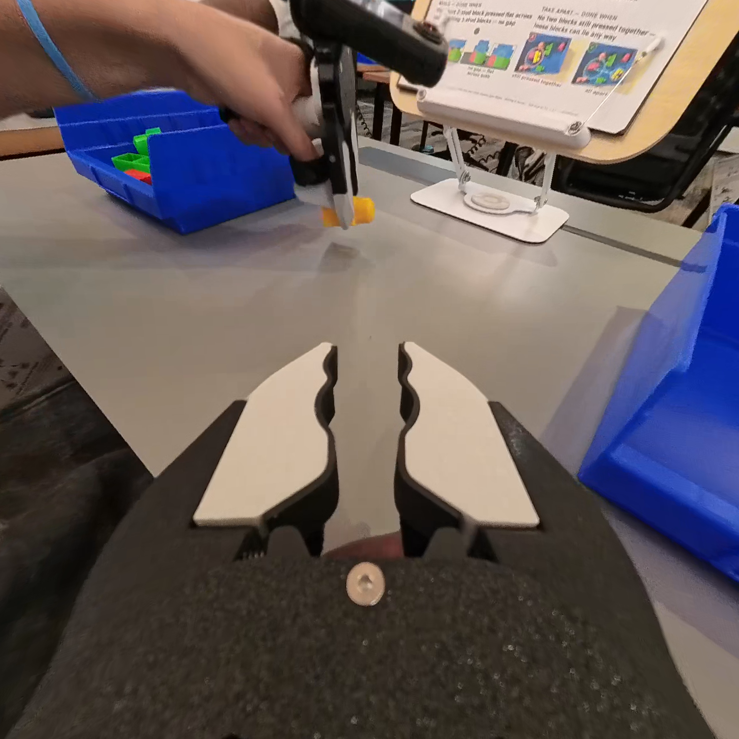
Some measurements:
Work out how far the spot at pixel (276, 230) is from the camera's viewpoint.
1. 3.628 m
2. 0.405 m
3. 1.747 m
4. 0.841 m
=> 2
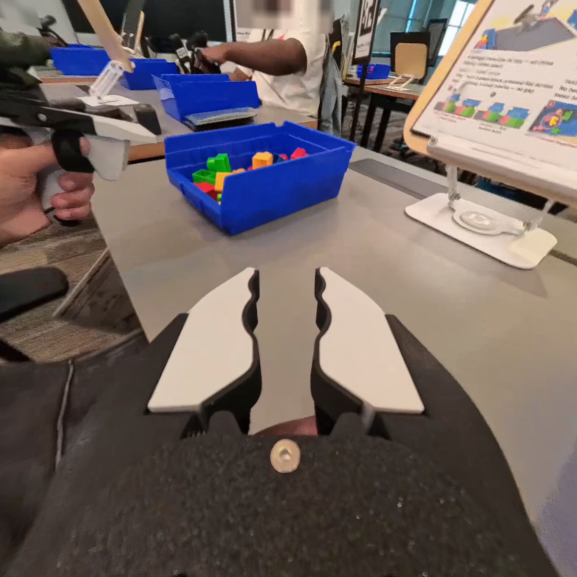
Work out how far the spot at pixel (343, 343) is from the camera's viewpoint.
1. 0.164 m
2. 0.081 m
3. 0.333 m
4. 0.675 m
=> 2
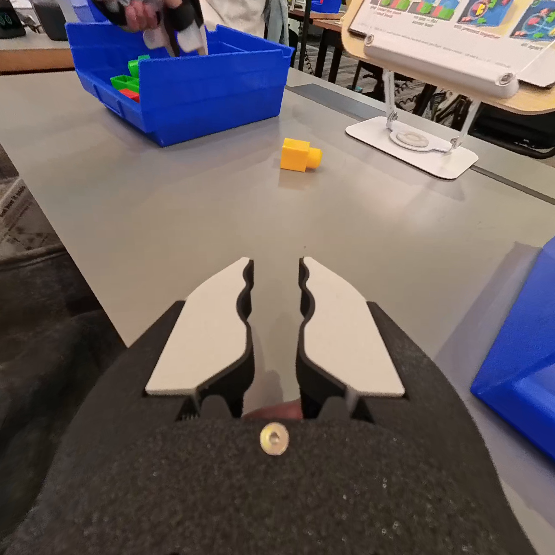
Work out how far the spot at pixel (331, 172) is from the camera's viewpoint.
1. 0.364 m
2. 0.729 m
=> 1
